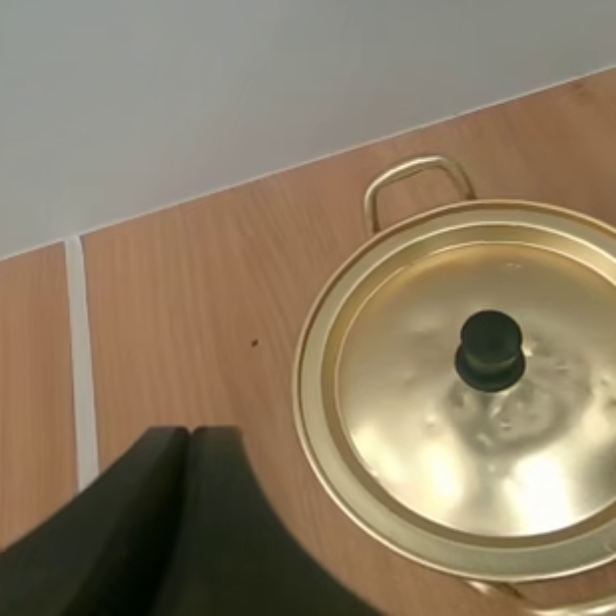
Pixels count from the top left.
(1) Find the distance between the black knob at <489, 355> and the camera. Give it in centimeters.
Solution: The black knob at <489, 355> sits 29.7 cm from the camera.
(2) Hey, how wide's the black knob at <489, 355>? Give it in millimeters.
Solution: The true width of the black knob at <489, 355> is 24 mm.
